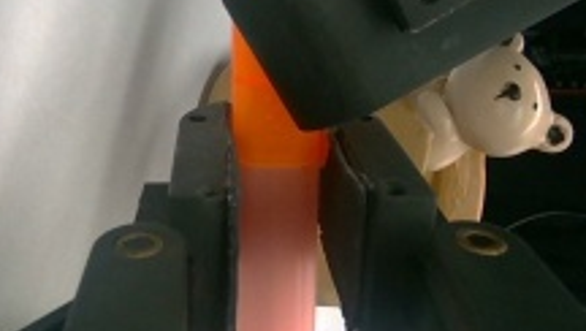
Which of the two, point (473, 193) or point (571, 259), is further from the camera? Of the two, point (473, 193) and point (571, 259), the farther is point (571, 259).
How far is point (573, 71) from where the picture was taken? Along the camera's viewing axis, point (573, 71) is 173.4 cm out.
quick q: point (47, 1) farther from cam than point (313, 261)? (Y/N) Y
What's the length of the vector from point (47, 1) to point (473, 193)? From point (47, 1) to point (473, 193) it is 14.9 cm.
